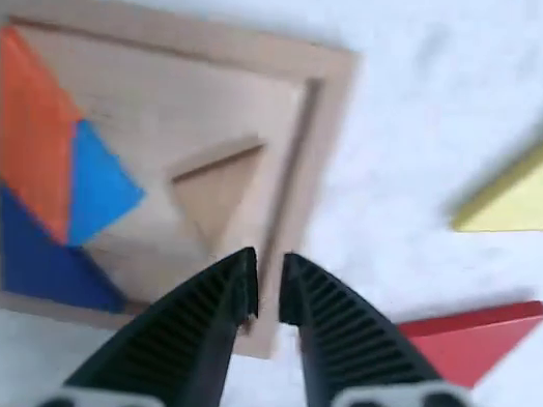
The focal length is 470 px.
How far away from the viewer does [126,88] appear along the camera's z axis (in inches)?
6.14

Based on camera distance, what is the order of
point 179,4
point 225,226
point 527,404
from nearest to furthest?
1. point 179,4
2. point 225,226
3. point 527,404

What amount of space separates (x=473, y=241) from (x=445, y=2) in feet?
0.290

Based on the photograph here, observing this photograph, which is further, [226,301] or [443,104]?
[443,104]

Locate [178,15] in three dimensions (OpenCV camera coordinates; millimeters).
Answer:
(-29, -58, 144)

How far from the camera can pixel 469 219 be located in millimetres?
165

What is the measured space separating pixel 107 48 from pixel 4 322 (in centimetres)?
13.1

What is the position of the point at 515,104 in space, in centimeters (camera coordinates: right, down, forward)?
(8.1, -3.3, 15.2)

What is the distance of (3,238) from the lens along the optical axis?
18.2cm

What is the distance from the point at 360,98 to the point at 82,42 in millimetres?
91

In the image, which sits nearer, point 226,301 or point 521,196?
point 226,301

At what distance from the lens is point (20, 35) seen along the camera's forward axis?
0.149m

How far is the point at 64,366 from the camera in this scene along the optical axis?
0.217 meters

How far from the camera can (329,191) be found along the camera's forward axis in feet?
0.559

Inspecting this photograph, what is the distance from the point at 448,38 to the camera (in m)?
0.143

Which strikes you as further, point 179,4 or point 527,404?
point 527,404

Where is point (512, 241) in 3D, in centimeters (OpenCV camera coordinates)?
(9.2, 1.5, 17.6)

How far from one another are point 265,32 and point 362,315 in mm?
92

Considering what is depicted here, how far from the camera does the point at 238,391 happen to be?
22.0 cm

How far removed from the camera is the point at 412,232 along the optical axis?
177 mm

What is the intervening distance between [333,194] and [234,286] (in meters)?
0.068

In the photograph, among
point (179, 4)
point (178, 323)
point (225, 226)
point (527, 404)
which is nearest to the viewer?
point (178, 323)

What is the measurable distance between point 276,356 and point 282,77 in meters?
0.124
